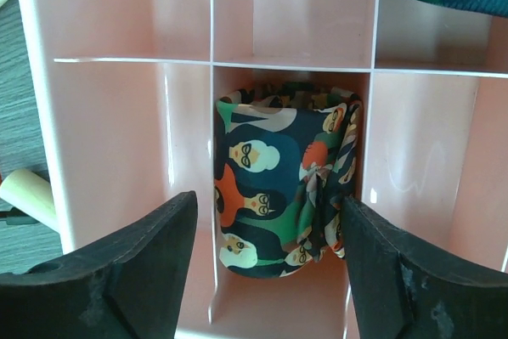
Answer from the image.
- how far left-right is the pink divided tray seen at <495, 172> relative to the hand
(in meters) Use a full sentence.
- Relative to the jaws, the side-to-side position of the pink divided tray seen at <495, 172> is 0.096 m to the right.
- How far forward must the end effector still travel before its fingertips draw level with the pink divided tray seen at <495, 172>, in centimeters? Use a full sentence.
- Projected onto the approach axis, the distance from the fingertips to the pink divided tray seen at <495, 172> comes to 1.2 cm.
